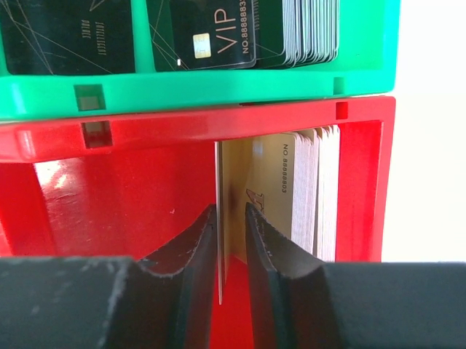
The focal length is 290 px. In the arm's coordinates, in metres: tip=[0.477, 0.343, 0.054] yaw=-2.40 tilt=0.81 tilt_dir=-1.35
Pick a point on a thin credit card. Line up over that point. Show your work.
Thin credit card: pixel (52, 36)
Spot straight below the gripper: (208, 197)
Offset right in the image ≈ -0.074 m
Offset up in the image ≈ 0.084 m
Image right, in the arm's axes = (cos(yaw), sin(yaw)) = (cos(-2.40), sin(-2.40)) = (-0.737, -0.675)
Image up, in the arm's axes = (-sin(yaw), cos(yaw)) = (0.675, -0.737)
Move = offset right * image right + offset up * image up = -0.074 * (-0.737, -0.675) + 0.084 * (0.675, -0.737) = (0.111, -0.012) m
New position = tip + move = (0.477, 0.343) + (0.111, -0.012) = (0.588, 0.331) m
Length of the move = sqrt(0.111^2 + (-0.012)^2) = 0.112 m
Lined up to begin with (within 0.02 m)? 0.112 >= 0.02, so no
